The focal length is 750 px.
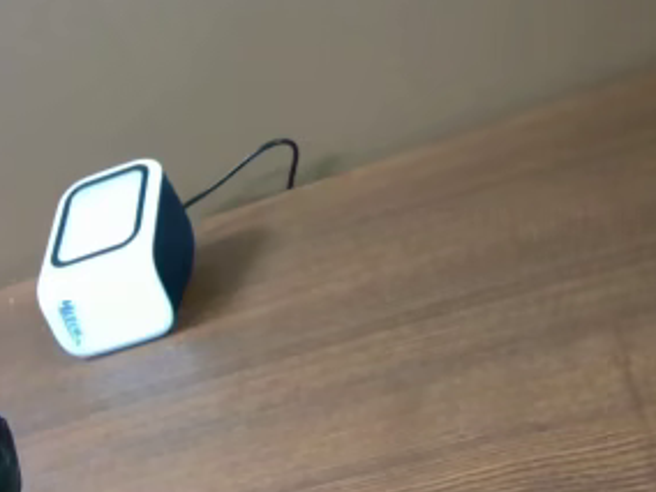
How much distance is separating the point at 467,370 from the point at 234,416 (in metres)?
0.132

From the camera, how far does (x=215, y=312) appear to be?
523mm

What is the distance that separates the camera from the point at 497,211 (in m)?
0.487

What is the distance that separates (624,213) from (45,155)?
49.2 cm

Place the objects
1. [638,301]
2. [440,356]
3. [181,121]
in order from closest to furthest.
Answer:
1. [638,301]
2. [440,356]
3. [181,121]

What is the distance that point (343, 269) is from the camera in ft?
1.653

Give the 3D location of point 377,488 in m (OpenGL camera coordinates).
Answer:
(0.023, -0.105, -0.338)

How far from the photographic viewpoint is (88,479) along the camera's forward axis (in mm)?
427

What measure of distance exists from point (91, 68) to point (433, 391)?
0.418 metres

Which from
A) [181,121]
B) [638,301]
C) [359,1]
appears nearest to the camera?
[638,301]

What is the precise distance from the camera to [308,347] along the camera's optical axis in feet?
1.466

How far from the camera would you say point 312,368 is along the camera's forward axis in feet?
1.404

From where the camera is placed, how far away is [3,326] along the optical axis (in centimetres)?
64.1

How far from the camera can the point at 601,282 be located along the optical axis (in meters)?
0.388

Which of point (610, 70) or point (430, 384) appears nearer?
point (430, 384)

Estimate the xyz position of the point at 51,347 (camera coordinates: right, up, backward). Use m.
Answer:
(-0.203, -0.074, -0.578)

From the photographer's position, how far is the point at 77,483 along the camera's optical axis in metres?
0.428

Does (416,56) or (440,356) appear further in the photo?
(416,56)

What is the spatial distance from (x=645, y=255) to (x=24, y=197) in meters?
0.542

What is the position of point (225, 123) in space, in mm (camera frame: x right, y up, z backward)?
(-87, 106, -644)

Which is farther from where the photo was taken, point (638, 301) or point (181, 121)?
point (181, 121)

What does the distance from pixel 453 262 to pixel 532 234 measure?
0.051 metres

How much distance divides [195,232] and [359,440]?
0.329 metres
